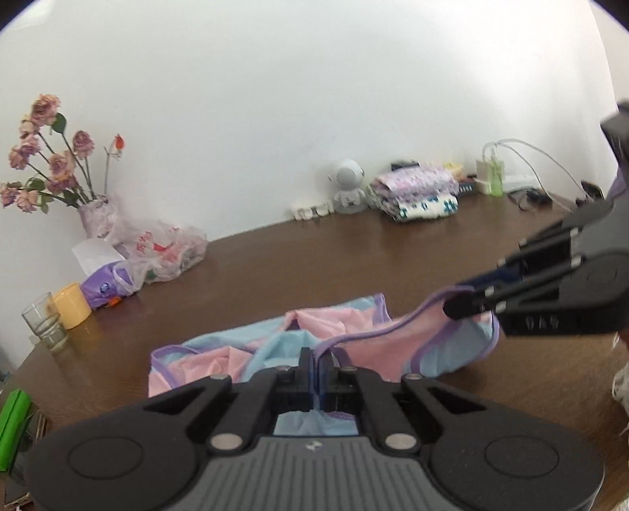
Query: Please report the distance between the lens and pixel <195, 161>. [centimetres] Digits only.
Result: 71.7
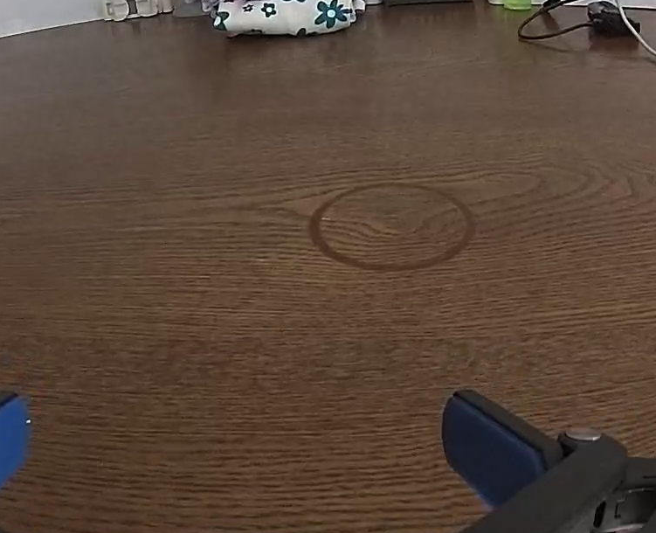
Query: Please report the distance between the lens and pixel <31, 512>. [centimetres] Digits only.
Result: 17.8
